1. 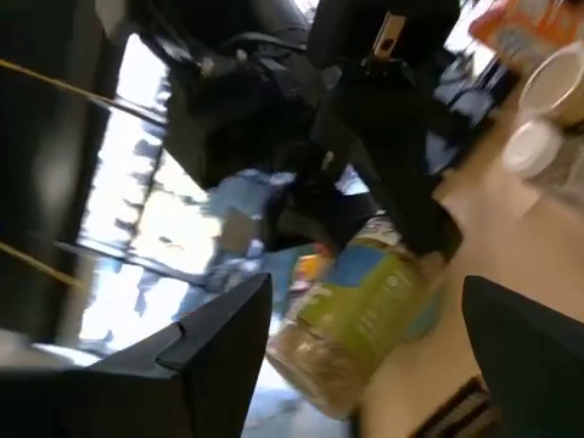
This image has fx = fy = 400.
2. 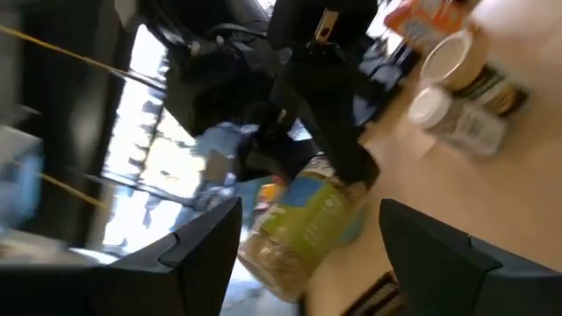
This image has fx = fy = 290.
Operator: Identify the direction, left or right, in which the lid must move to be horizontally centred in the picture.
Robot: left
